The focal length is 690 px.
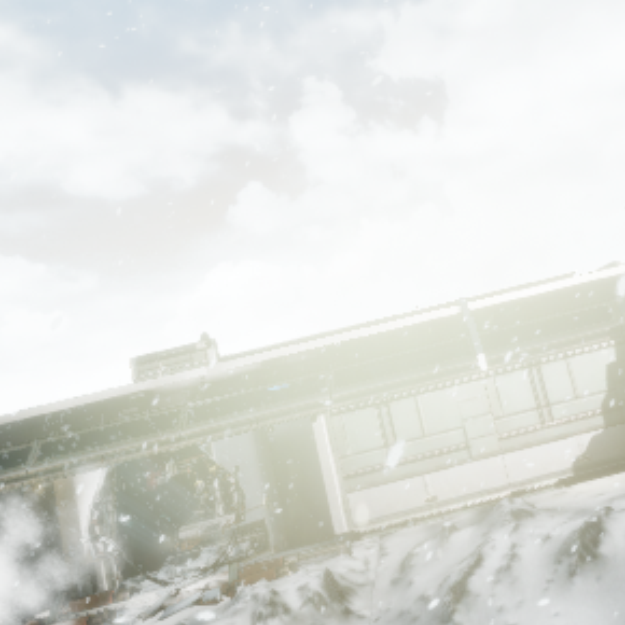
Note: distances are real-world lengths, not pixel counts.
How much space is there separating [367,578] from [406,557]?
2.94 ft

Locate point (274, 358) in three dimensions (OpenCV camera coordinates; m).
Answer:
(-0.84, 1.20, 19.61)

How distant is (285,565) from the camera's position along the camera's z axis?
14810 millimetres

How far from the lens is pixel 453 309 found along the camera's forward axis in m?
19.0

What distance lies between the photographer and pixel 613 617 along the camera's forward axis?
395 inches

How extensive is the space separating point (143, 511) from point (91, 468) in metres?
10.5

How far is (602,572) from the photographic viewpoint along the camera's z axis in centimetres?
1091

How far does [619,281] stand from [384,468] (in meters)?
8.09

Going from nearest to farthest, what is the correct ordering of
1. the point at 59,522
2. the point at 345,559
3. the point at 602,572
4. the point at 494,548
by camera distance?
the point at 602,572
the point at 494,548
the point at 345,559
the point at 59,522

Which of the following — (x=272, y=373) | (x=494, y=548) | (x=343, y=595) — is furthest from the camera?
(x=272, y=373)

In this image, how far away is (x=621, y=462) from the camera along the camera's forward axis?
15047mm

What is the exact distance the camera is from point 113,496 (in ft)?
57.7

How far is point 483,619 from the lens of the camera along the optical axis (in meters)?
11.0

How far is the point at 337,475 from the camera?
647 inches

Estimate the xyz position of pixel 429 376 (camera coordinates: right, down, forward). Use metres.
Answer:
(2.88, 1.49, 16.42)

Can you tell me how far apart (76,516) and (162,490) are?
10258 millimetres

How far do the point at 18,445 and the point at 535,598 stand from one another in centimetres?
1402

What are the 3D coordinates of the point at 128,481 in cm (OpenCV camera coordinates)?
(-609, 579, 2686)

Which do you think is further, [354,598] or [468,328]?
[468,328]

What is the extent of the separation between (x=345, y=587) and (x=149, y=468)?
1535 centimetres

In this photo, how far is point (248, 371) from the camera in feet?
63.9

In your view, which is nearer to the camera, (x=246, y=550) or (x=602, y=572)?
(x=602, y=572)

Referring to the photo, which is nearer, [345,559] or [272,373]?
[345,559]
